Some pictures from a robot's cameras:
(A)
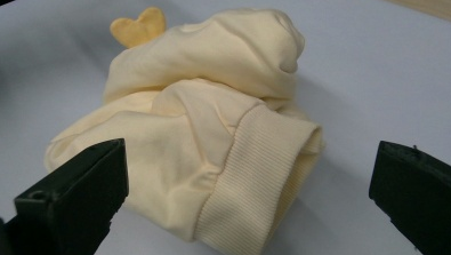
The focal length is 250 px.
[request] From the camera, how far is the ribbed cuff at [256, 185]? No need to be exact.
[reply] around 5 in
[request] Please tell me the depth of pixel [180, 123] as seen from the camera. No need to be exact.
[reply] around 5 in
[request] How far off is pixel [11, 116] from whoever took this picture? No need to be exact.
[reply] around 10 in
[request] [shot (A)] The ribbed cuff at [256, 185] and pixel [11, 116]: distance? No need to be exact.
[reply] around 11 in
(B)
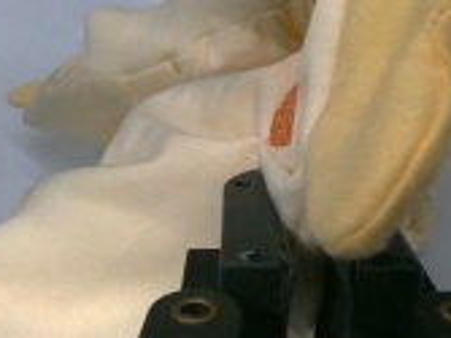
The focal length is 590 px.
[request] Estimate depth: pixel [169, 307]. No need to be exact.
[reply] around 3 in
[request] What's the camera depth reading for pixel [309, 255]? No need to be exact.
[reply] around 3 in
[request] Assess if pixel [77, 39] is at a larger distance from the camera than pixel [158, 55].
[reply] yes
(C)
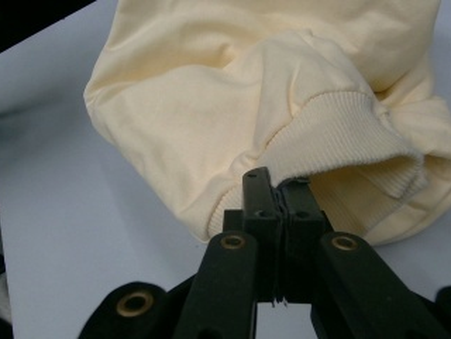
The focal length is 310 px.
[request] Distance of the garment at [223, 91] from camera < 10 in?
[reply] yes
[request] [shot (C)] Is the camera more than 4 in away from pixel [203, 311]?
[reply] no
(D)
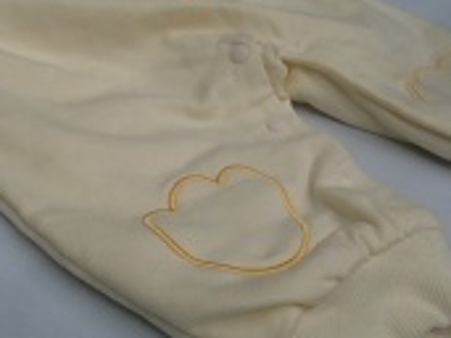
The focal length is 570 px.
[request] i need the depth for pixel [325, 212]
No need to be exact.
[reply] around 9 in
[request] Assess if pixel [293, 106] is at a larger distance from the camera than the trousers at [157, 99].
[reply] yes
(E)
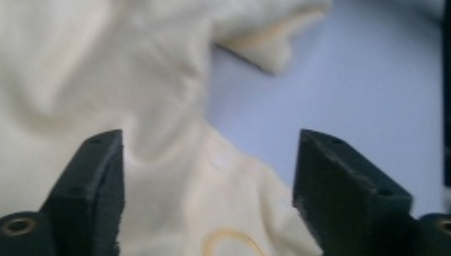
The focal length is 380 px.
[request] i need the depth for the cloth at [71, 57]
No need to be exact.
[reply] around 7 in
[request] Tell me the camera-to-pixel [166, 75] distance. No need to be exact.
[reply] around 8 in
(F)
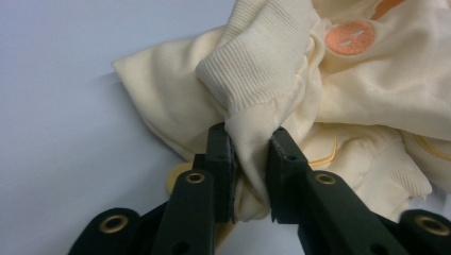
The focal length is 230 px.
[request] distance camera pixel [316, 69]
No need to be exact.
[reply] around 5 in
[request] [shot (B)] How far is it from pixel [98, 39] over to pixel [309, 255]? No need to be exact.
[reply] around 6 in
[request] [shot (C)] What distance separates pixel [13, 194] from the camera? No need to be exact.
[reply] around 11 in
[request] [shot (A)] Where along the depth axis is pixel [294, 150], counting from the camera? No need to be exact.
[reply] around 5 in
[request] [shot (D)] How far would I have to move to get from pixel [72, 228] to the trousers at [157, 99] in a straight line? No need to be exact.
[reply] around 4 in
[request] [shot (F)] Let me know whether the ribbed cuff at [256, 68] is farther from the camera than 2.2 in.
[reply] yes
